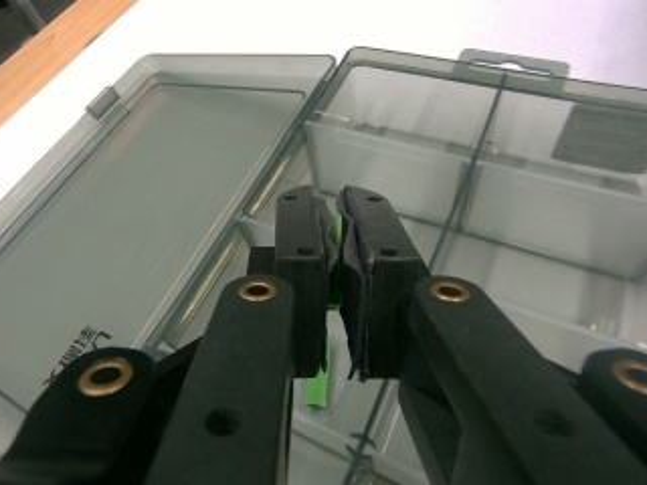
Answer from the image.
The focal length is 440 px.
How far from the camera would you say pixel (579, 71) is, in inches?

The depth is 8.9 in.

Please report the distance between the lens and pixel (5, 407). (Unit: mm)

About 162 mm from the camera.

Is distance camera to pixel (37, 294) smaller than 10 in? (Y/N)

Y

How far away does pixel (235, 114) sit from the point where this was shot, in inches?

It's roughly 9.2 in from the lens.

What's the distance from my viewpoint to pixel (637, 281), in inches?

About 6.4 in.

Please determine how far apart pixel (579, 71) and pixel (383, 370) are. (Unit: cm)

Estimated: 21.1 cm.

